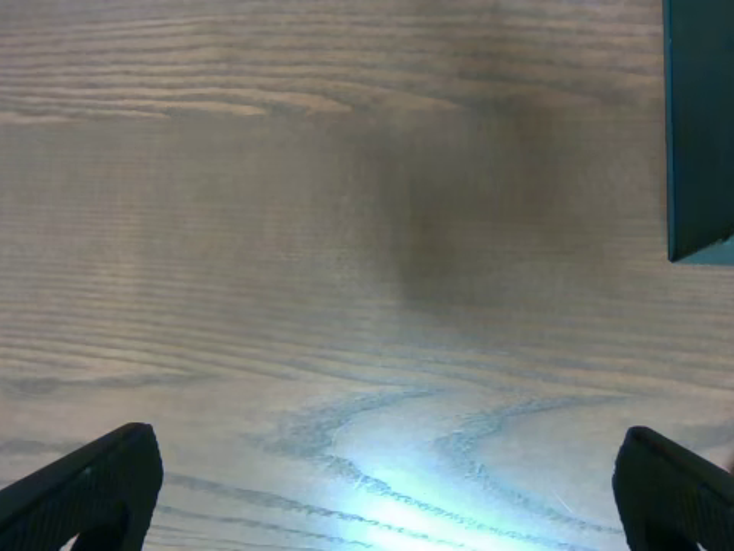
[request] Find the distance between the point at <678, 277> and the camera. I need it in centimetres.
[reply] Approximately 28.3 cm
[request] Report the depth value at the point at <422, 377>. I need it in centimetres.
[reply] Approximately 29.9 cm
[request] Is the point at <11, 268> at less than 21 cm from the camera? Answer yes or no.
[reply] No
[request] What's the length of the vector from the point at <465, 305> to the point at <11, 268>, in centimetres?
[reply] Approximately 32.2 cm
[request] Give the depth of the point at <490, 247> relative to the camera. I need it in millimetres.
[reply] Approximately 305 mm
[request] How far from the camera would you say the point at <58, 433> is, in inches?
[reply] Approximately 13.2 in
